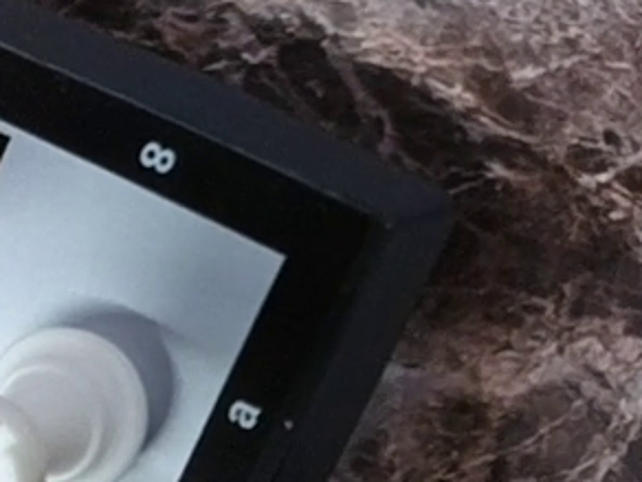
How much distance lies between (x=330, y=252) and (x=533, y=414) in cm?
3.7

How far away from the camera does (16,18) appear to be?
2.98 inches

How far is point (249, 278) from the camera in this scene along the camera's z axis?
0.076 metres

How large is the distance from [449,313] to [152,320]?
0.037m

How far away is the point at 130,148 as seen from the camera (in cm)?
7.5

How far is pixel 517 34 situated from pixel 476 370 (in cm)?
4.3

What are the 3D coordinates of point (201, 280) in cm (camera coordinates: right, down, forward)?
(-1.2, 0.4, 7.6)

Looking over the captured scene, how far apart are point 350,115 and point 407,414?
0.038 m

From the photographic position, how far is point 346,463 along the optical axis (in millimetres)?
92

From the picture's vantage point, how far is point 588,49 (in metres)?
0.093

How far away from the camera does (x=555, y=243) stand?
9.2 centimetres

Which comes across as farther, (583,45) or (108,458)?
(583,45)

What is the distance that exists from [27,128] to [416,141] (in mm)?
46

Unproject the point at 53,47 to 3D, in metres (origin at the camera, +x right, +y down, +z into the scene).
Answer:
(-0.028, -0.021, 0.075)

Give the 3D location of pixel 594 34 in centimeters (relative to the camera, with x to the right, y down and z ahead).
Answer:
(3.6, -2.8, 9.3)

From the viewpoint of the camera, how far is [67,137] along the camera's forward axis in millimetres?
75

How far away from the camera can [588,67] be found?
93 mm

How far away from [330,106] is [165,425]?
0.043 m

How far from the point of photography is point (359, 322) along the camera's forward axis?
76 millimetres

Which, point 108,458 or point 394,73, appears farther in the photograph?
point 394,73

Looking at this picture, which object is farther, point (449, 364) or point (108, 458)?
point (449, 364)
